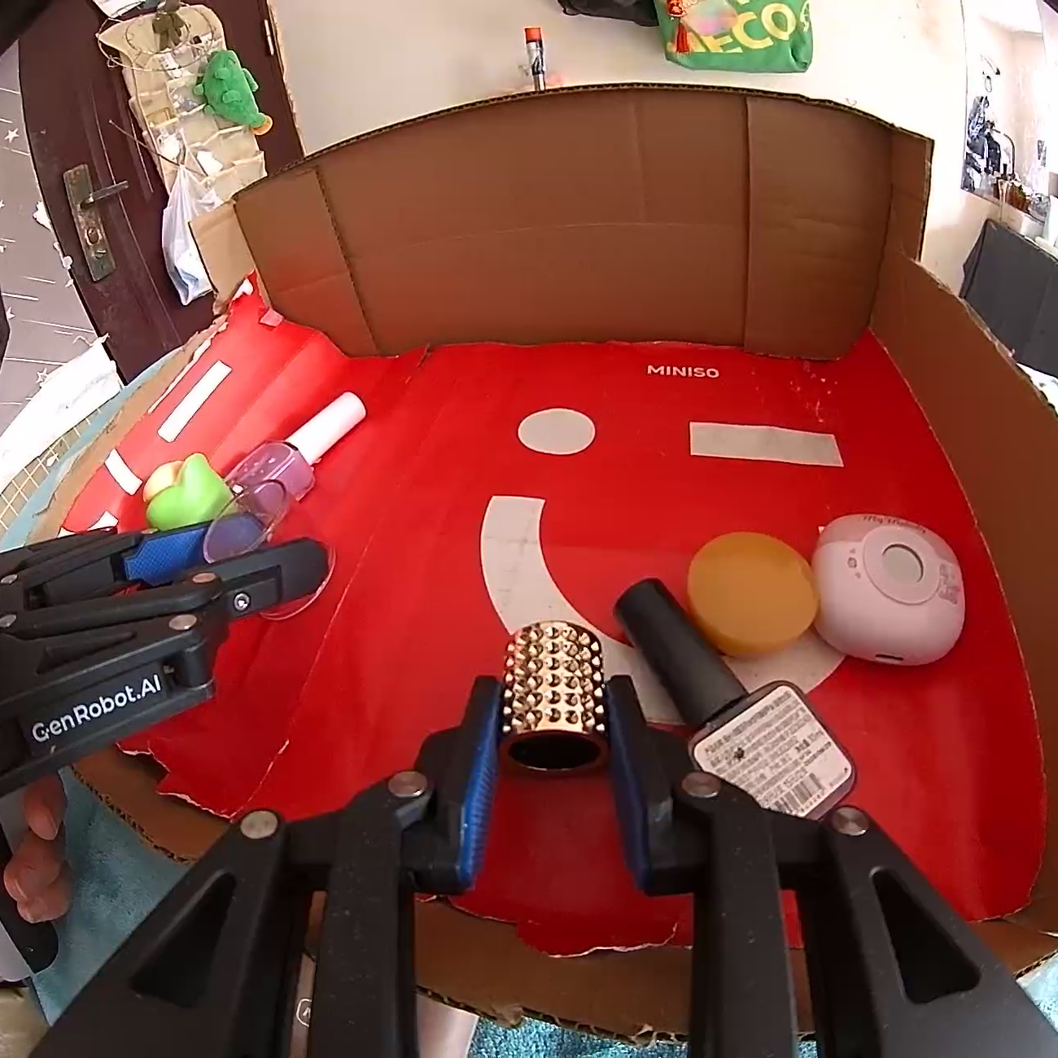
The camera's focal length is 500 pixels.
Operator: Tell me the distance from the camera to the gold studded cylindrical cap @ <551, 725>. I need it in metres.
Robot: From the viewpoint of this photo, the gold studded cylindrical cap @ <551, 725> is 0.103 meters away.
Operator: Determine the physical width of the gold studded cylindrical cap @ <551, 725>. I need it in metres.
Robot: The true width of the gold studded cylindrical cap @ <551, 725> is 0.023 meters.
